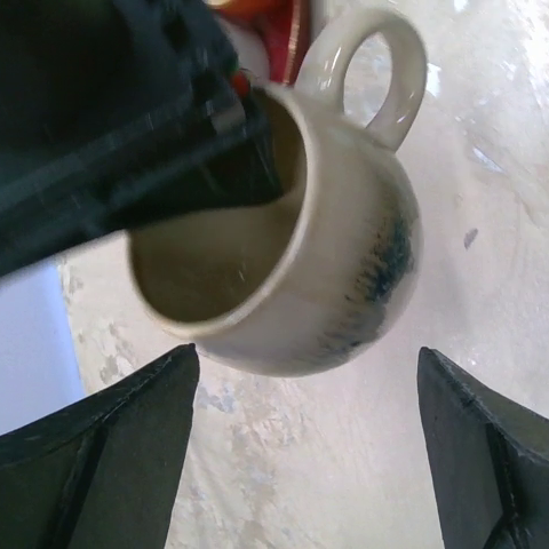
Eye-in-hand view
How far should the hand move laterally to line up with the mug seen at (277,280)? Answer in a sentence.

I'd say 0.008 m left.

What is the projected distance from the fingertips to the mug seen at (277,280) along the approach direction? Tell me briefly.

Around 0.012 m to go.

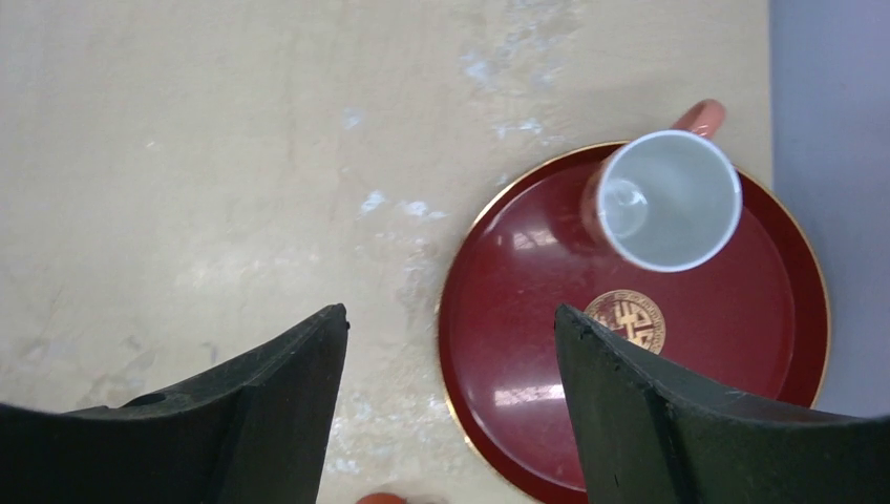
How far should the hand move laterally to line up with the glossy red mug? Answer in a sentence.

I'd say 0.153 m right.

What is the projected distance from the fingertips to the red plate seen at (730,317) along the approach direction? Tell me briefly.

Around 0.134 m to go.

